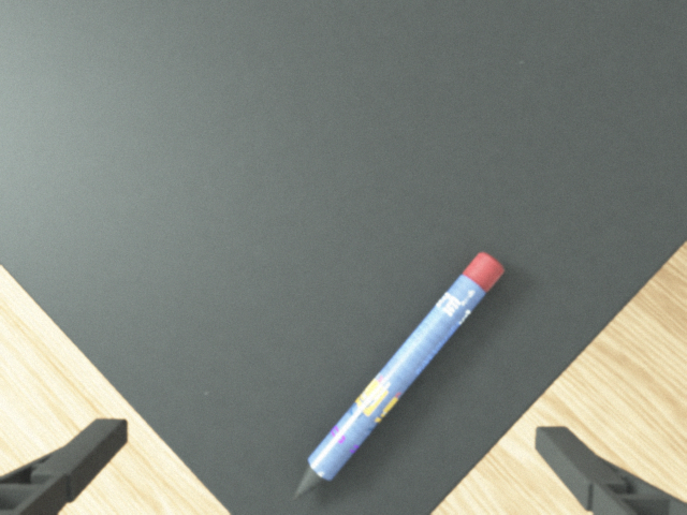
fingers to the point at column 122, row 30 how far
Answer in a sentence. The gap is 8.0 in.
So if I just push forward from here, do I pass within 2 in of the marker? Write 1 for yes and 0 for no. 1
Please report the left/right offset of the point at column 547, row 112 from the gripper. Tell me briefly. 3.5 in to the right, approximately.
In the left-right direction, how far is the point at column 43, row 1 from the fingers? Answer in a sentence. It comes to 5.3 in to the left.
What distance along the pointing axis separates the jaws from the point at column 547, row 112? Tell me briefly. The point at column 547, row 112: 3.3 in.
